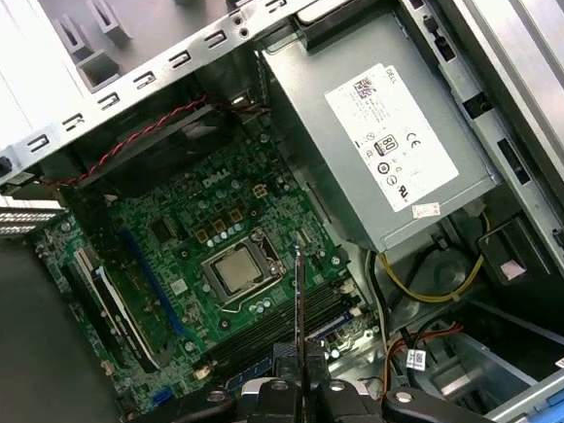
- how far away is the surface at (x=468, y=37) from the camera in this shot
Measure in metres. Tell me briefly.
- The surface at (x=468, y=37) has a depth from the camera of 0.202 metres.
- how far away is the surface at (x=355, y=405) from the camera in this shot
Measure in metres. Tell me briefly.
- The surface at (x=355, y=405) has a depth from the camera of 0.100 metres.
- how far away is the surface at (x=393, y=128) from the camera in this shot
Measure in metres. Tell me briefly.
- The surface at (x=393, y=128) has a depth from the camera of 0.218 metres.
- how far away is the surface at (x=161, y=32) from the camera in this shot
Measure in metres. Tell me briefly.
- The surface at (x=161, y=32) has a depth from the camera of 0.370 metres.
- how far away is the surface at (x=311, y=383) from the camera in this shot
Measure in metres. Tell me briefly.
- The surface at (x=311, y=383) has a depth from the camera of 0.126 metres.
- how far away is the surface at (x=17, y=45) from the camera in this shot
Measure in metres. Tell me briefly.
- The surface at (x=17, y=45) has a depth from the camera of 0.380 metres.
